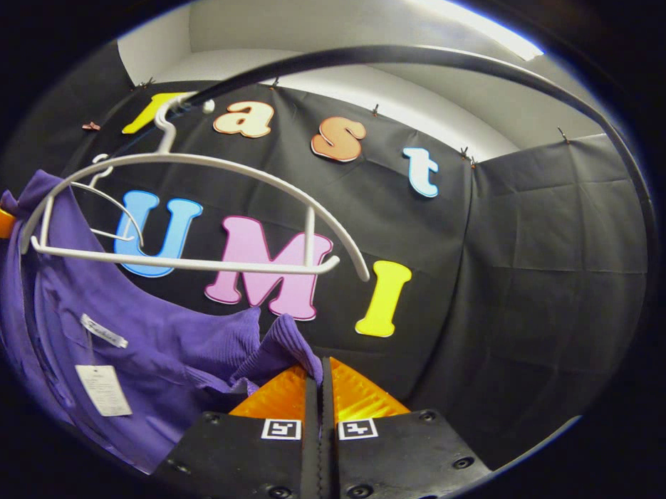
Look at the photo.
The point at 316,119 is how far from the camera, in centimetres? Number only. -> 79.4
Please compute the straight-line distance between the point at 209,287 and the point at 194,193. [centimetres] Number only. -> 35.9
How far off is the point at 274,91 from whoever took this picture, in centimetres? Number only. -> 77.5
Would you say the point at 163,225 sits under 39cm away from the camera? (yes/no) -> no
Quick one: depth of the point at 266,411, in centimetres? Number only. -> 7.0
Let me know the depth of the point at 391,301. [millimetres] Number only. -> 762
